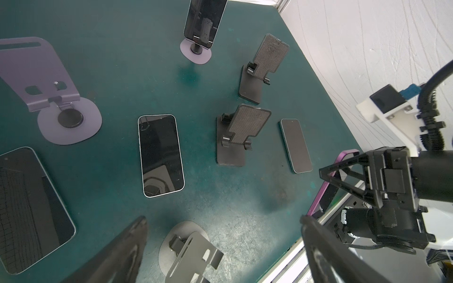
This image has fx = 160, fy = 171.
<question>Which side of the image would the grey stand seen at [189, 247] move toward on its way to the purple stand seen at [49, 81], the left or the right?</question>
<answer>Left.</answer>
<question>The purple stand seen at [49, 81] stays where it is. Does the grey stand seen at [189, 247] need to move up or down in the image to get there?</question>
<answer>Up.</answer>
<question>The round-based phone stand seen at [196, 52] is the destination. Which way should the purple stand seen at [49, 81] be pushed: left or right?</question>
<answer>Right.</answer>
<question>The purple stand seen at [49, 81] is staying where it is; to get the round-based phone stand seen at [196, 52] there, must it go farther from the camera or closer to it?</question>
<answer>Closer.</answer>
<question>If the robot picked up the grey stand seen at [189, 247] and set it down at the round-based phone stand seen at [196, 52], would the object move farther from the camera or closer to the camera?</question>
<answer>Farther.</answer>
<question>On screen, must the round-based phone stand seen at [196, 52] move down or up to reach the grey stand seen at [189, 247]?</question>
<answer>Down.</answer>
